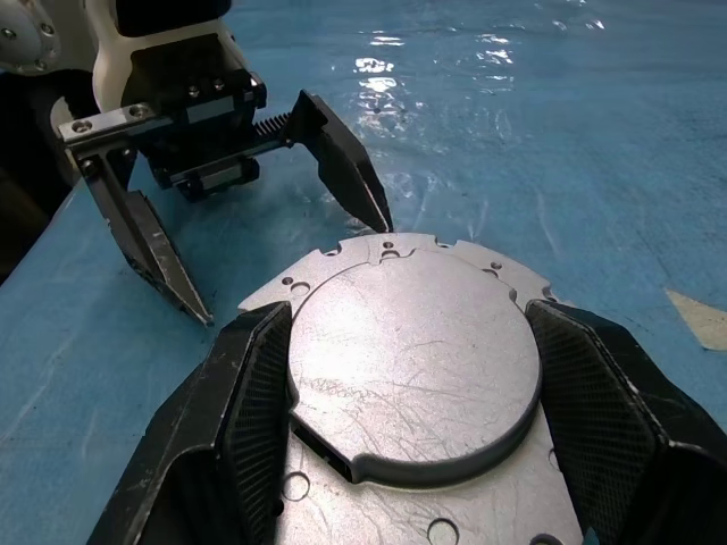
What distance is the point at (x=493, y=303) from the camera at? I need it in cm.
10.1 cm
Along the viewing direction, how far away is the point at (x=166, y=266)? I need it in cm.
14.5 cm
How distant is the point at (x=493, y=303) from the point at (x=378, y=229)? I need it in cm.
8.6 cm
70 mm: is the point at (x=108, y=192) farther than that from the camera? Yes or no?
Yes
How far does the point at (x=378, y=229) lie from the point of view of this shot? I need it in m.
0.180 m
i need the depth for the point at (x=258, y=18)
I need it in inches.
18.3 in
